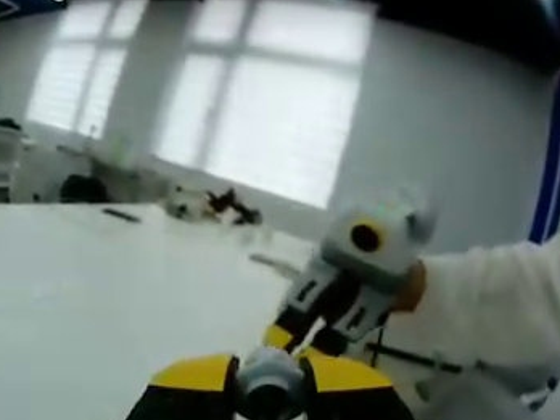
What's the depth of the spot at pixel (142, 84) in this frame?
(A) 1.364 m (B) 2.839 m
B

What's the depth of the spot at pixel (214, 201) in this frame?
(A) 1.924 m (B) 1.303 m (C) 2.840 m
A

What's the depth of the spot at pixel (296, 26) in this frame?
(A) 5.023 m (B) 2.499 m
B

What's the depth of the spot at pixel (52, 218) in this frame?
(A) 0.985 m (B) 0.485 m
A

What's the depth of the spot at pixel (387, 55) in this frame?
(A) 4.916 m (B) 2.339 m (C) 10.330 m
B

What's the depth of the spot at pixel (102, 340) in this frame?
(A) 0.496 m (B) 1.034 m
A

